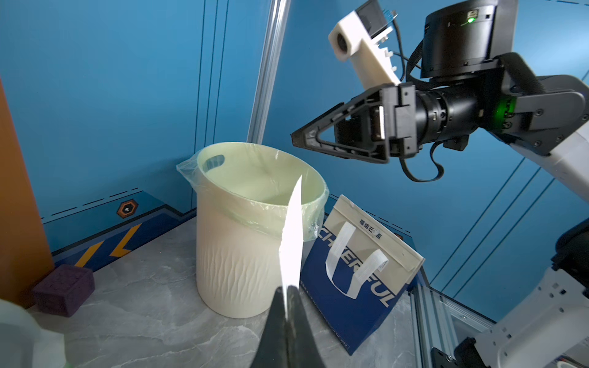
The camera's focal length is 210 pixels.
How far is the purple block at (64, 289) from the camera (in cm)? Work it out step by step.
Real span ≈ 7.7 cm
Opposite edges: (49, 274), (80, 305)
Apparent span = √((80 - 49)² + (305 - 274)²) = 44 px
Depth = focal length × real span / apparent span = 210 × 7.7 / 44 = 36.8 cm
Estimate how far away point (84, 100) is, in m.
0.350
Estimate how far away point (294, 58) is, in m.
0.698
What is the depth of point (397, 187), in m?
0.661
